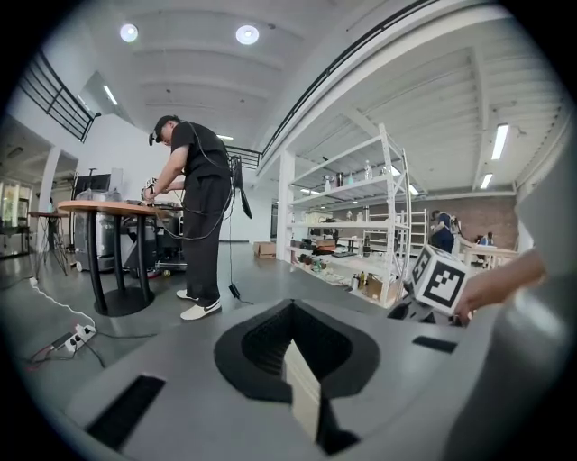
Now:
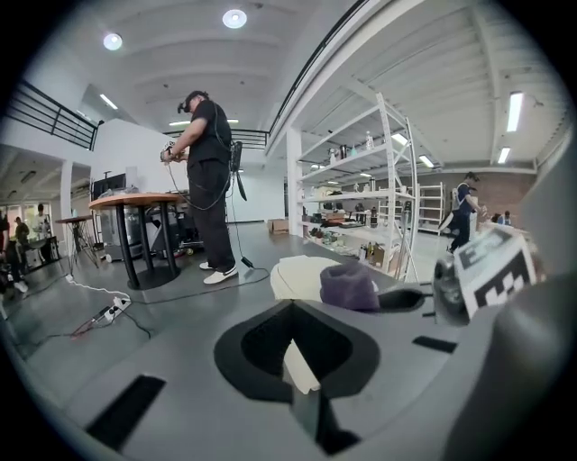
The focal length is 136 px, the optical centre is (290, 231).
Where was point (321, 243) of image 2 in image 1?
[310, 270]
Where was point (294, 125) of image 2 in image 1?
[289, 149]
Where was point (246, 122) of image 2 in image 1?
[241, 140]
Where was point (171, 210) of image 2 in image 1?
[150, 223]
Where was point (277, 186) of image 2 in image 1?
[265, 208]
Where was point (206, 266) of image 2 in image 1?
[184, 294]
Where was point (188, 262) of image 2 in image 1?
[164, 286]
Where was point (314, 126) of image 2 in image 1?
[308, 151]
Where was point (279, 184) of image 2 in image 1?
[268, 205]
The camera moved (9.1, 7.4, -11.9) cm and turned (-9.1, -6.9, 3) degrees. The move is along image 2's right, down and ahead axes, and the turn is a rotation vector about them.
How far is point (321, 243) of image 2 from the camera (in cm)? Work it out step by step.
Same point in image 1: (310, 270)
Lens distortion: small
Without the rotation = (310, 270) rotated by (9.1, 6.9, -3) degrees = (328, 247)
Parallax in x = 328 - 321 = 7 px, too small to triangulate
Depth by eye ≈ 258.6 cm
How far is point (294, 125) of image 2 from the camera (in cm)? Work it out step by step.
Same point in image 1: (289, 149)
Lens distortion: too large to triangulate
Depth by eye ≈ 243.0 cm
